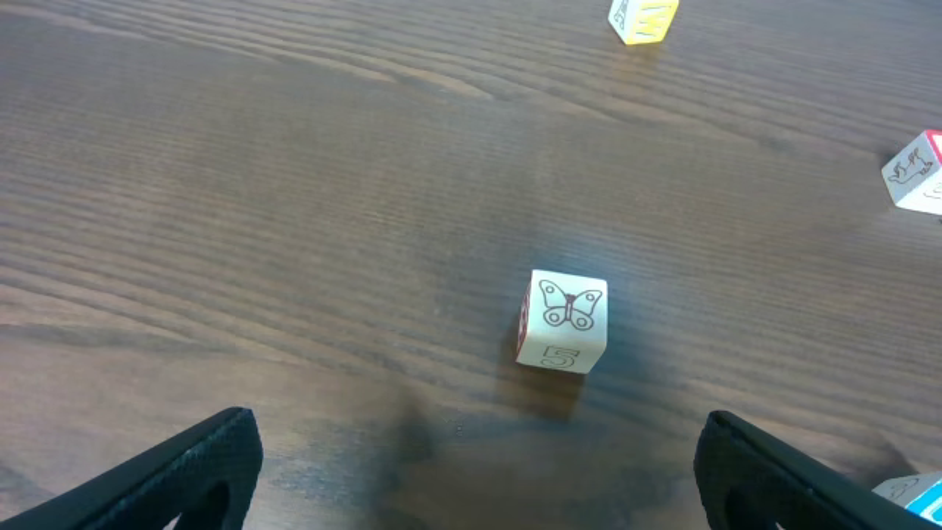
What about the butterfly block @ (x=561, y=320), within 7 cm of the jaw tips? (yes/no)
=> No.
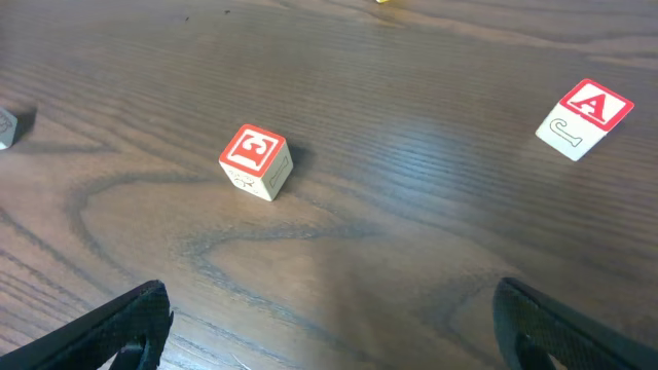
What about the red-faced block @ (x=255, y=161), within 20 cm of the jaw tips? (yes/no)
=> Yes.
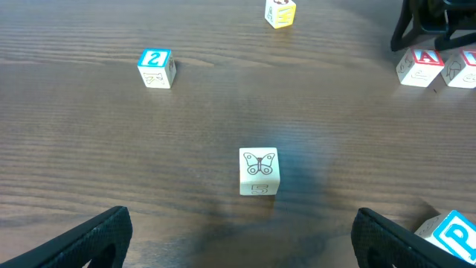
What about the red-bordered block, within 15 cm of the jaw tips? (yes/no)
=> No.
